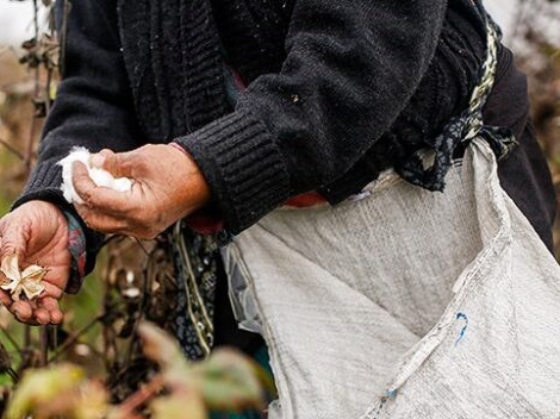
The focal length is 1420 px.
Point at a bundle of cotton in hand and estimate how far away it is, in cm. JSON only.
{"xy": [93, 175], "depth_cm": 131.5}
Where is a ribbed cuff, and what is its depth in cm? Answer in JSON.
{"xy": [240, 168], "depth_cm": 133.5}
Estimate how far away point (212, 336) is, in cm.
166.0
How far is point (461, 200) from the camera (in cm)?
149.1
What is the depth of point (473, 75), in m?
1.465
